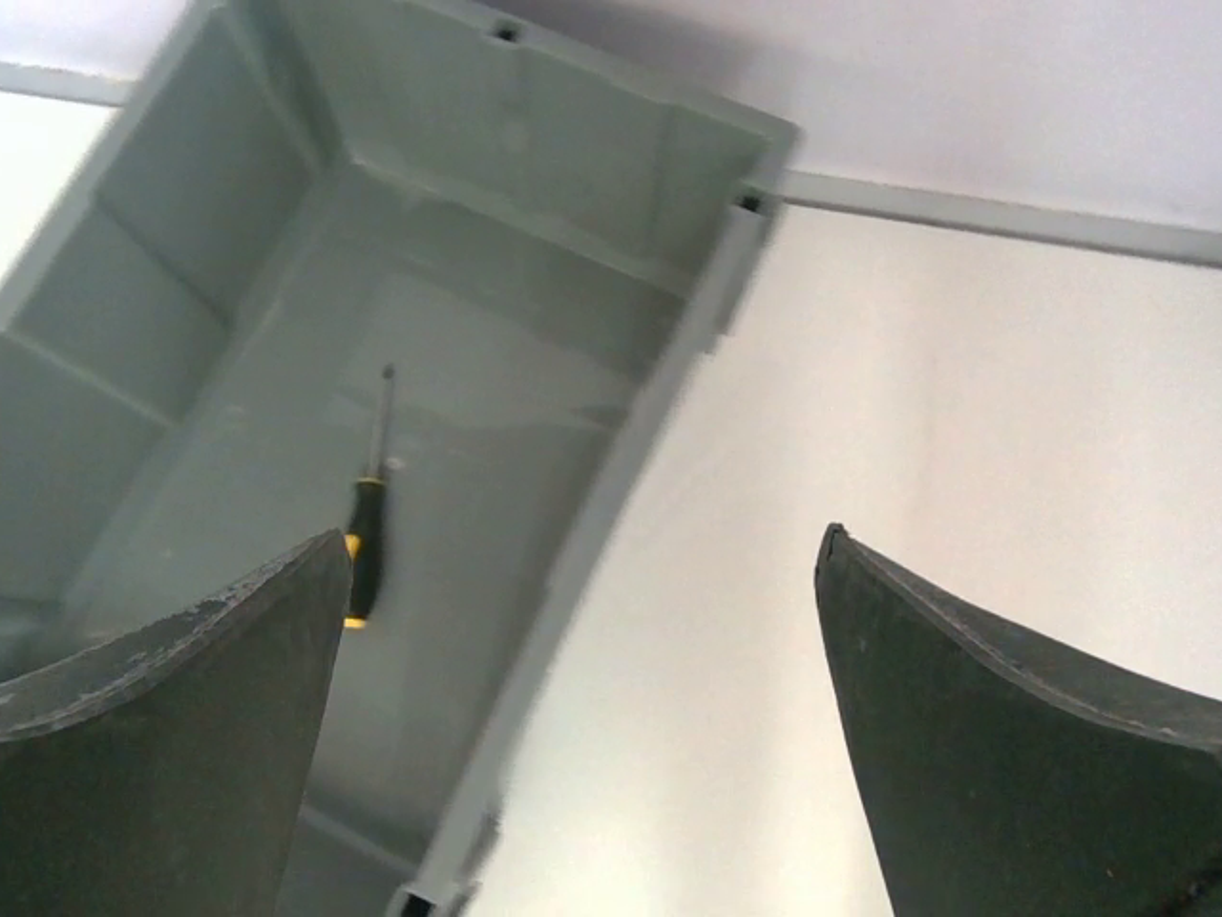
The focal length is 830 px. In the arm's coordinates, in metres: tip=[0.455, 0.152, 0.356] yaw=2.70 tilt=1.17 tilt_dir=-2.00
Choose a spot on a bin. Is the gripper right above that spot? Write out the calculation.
Bin: pixel (23, 421)
Spot straight below the gripper: (596, 648)
Error right in the image ~ -0.266 m
Error up in the image ~ 0.097 m
Image right, in the arm's axes = (cos(yaw), sin(yaw)) = (cos(2.70), sin(2.70)) = (-0.904, 0.427)
Image up, in the arm's axes = (-sin(yaw), cos(yaw)) = (-0.427, -0.904)
Move = error right * image right + error up * image up = -0.266 * (-0.904, 0.427) + 0.097 * (-0.427, -0.904) = (0.199, -0.201) m
Goal = tip + move = (0.455, 0.152) + (0.199, -0.201) = (0.654, -0.049) m
Distance to move = sqrt(0.199**2 + (-0.201)**2) = 0.283 m
Lined up (within 0.02 m)? 0.283 >= 0.02, so no
